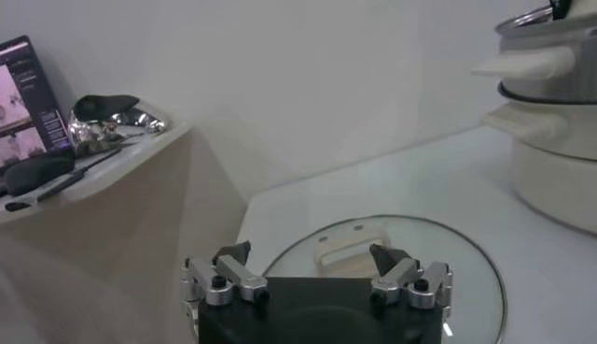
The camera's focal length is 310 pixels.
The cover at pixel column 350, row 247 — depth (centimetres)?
33.9cm
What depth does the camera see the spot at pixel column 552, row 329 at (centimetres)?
25.1cm
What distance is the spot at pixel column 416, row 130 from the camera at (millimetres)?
662mm
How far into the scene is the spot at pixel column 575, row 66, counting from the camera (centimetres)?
25.9cm
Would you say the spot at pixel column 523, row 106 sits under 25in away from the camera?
yes
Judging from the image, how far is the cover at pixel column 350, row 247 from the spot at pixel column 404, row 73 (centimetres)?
42.9cm
